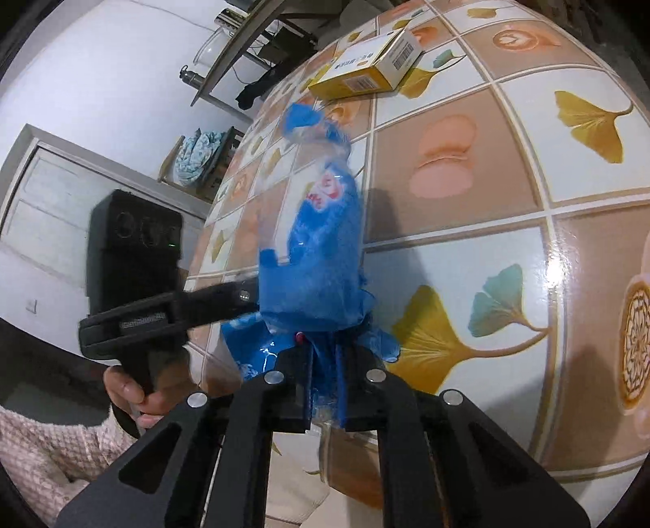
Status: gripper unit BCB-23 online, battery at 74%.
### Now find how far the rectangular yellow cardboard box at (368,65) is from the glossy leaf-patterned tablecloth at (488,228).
15.8 centimeters

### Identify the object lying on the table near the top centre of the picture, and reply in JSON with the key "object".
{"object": "yellow and white box"}

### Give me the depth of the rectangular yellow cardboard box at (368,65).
14.6 centimeters

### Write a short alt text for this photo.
A black gripper holds a crumpled blue plastic wrapper above a glossy table covering printed with leaves and tile-like squares.

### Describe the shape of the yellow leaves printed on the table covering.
They are fan-shaped, each tapering to a thin stem.

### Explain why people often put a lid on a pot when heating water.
A lid traps heat and steam, so the water boils sooner and uses less energy.

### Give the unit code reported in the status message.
BCB-23

